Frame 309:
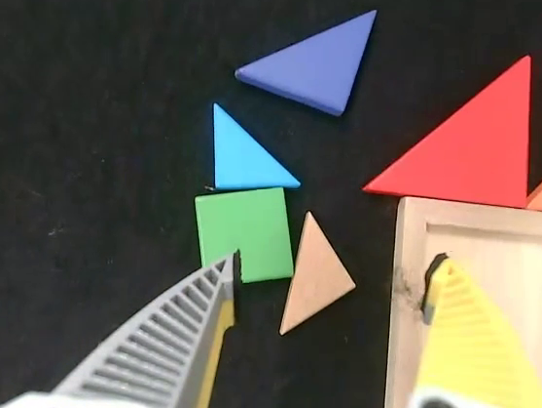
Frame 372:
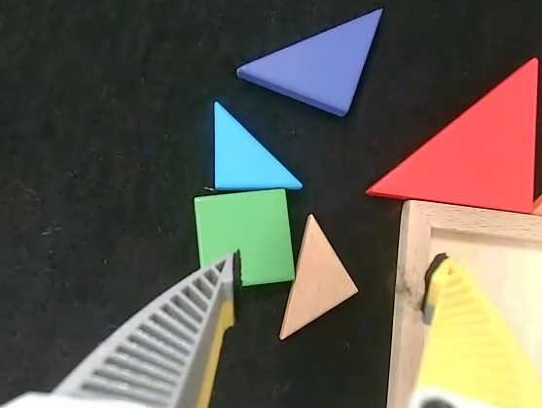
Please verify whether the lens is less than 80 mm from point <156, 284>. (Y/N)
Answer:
N.
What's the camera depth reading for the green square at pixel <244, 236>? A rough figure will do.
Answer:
About 166 mm.
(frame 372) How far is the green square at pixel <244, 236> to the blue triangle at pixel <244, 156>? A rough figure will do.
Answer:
About 31 mm.
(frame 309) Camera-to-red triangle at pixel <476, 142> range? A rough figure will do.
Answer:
About 189 mm.
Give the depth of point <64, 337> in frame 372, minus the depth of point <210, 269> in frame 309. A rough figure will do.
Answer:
46 mm.
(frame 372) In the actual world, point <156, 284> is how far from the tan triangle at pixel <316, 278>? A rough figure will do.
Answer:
About 61 mm.
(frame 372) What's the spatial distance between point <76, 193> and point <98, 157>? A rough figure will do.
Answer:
About 16 mm.
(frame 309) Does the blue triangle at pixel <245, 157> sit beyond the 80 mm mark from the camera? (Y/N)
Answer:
Y.
